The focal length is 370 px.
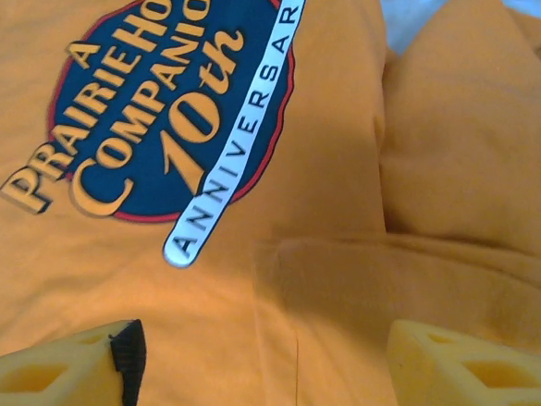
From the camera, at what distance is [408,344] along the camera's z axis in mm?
82

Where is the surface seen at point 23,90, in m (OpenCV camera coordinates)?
(-0.161, -0.074, 0.231)

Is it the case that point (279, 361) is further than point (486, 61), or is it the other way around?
point (486, 61)

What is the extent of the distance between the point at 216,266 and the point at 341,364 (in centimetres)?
7.6

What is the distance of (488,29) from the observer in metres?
0.191

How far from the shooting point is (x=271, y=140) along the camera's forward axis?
197 millimetres

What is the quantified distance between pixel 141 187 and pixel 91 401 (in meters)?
0.148

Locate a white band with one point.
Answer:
(235, 131)

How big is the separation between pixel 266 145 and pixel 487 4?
0.142 m

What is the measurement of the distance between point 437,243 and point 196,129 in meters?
0.138

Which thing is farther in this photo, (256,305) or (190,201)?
(190,201)

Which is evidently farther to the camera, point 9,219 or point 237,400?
point 9,219

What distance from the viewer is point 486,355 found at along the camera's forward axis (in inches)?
2.82

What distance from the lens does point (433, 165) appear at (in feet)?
0.554

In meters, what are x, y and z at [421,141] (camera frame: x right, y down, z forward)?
(0.072, -0.029, 0.175)

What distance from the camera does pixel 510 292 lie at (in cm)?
14.2

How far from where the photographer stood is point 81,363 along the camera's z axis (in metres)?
0.068

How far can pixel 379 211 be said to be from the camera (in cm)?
16.8
